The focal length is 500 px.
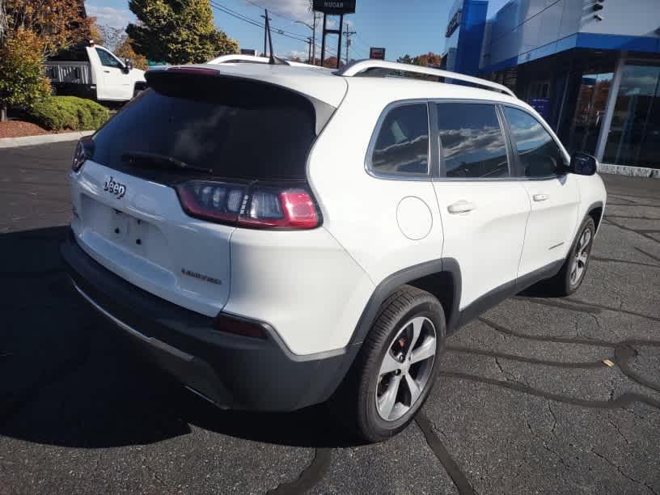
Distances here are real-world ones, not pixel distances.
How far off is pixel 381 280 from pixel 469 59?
104ft

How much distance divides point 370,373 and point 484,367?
1.43 meters

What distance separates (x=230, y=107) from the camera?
2.20 metres

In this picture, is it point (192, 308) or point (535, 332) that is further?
point (535, 332)

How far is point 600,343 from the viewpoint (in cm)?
391

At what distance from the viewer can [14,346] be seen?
3.19 m

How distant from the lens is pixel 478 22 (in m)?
29.6

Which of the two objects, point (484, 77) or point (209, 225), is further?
point (484, 77)

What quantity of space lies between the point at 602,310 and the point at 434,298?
2.80m

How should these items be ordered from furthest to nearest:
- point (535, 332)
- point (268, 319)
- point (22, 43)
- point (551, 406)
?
point (22, 43) > point (535, 332) > point (551, 406) > point (268, 319)

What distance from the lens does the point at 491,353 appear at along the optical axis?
360cm

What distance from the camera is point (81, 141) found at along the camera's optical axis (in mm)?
2867

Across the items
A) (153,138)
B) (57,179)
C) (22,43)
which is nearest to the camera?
(153,138)

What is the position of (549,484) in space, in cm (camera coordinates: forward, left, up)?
(237, -105, -113)

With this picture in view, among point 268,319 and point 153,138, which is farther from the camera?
point 153,138

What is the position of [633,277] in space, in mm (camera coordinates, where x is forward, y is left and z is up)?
(5641, -3440, -334)

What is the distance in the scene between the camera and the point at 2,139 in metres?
11.0

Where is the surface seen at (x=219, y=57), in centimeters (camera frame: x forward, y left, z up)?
(295, 65, 112)

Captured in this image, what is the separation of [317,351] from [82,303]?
99.7 inches

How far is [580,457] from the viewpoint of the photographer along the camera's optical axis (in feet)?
8.43

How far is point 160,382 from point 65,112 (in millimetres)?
12801

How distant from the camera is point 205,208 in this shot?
6.48 feet

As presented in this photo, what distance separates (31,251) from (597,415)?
194 inches
